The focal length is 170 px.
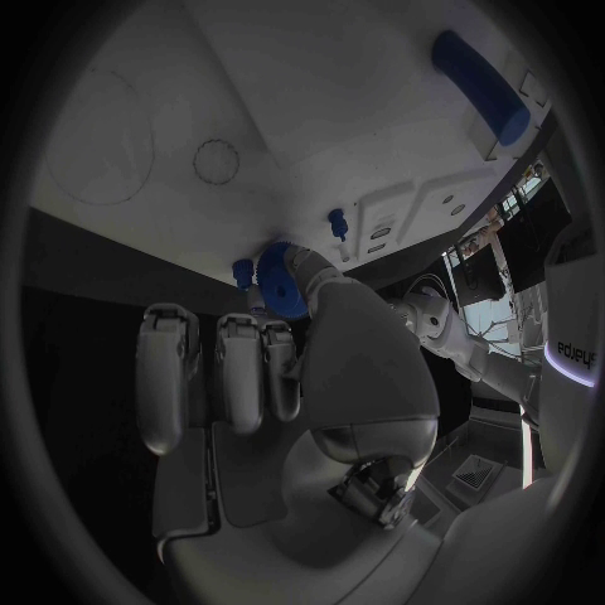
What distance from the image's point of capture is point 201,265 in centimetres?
14.1

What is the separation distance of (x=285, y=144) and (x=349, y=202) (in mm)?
81

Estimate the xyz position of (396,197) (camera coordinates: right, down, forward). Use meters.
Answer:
(0.082, -0.071, 0.118)

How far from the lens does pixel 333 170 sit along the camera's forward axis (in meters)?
0.094

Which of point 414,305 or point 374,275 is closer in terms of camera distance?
point 414,305

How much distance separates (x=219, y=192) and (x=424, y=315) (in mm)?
384

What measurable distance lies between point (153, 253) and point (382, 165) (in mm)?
179

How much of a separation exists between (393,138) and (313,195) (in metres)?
0.063

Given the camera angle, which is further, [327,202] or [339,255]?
[339,255]

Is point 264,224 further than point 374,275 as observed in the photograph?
No

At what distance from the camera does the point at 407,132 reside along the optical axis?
70mm

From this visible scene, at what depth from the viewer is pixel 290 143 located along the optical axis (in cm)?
6.3

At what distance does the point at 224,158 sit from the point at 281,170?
3.2 centimetres

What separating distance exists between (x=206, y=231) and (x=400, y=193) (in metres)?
0.155

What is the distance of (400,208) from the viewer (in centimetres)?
13.6

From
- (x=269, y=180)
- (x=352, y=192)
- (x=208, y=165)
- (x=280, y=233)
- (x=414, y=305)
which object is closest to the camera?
(x=208, y=165)

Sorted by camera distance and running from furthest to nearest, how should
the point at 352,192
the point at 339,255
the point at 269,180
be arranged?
the point at 339,255 → the point at 352,192 → the point at 269,180

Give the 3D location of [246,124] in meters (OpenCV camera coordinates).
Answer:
(-0.023, -0.063, 0.056)

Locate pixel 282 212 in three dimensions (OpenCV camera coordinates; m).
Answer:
(-0.012, -0.053, 0.118)

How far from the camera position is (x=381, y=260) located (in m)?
0.296

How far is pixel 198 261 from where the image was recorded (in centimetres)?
13.4

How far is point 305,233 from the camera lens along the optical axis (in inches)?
6.00

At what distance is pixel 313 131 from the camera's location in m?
0.059
